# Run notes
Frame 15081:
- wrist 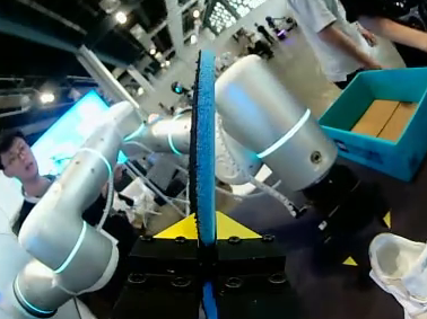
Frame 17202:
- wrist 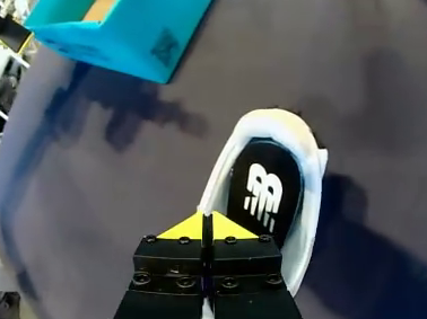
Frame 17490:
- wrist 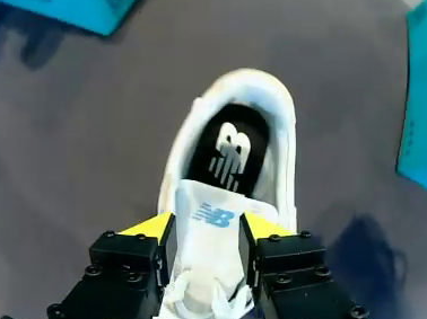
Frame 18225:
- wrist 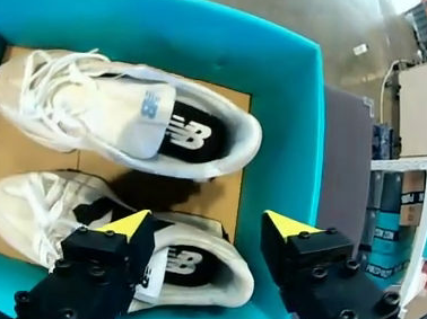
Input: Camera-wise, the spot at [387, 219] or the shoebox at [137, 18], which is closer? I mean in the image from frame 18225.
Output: The shoebox at [137, 18].
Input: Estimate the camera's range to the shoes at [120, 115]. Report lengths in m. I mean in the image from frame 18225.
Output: 0.17 metres.
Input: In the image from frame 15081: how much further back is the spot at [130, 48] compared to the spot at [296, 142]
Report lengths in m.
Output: 7.02 metres.
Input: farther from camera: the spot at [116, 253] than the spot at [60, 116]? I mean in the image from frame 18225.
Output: No.
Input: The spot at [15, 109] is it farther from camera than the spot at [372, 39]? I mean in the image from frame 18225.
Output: No.
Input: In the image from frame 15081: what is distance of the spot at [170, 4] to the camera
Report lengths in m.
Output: 6.40 metres.
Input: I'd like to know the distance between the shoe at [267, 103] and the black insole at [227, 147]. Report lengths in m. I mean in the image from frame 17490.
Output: 0.07 metres.
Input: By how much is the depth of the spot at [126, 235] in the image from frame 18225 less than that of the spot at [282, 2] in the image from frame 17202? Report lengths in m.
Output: 0.19 metres.
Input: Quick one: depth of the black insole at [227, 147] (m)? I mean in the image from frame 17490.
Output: 0.20 metres.
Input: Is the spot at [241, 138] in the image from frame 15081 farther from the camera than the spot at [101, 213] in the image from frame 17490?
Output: Yes.
